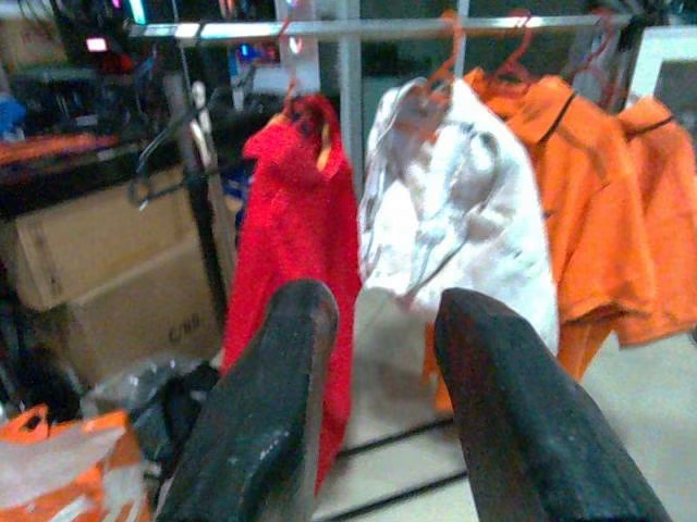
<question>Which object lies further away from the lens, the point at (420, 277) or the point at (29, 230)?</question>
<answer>the point at (29, 230)</answer>
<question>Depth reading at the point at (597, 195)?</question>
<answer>22.8 inches</answer>
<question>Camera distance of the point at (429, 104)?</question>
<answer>25.5 inches</answer>
